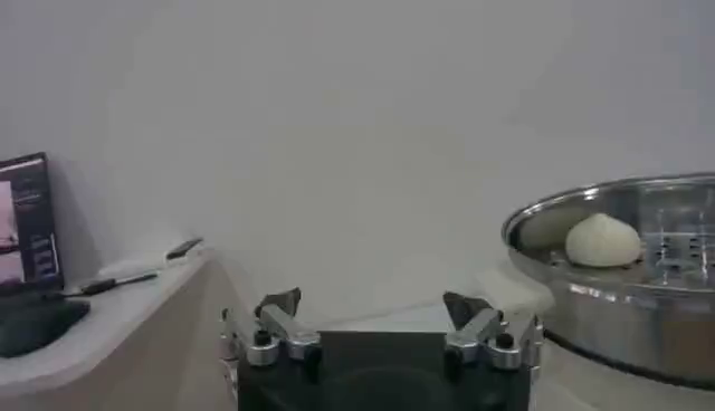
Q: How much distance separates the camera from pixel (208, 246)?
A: It's 71.3cm away.
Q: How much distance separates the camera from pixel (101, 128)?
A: It's 66.7cm away.
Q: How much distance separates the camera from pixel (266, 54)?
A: It's 63.2cm away.
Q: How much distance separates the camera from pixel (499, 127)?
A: It's 63.8cm away.
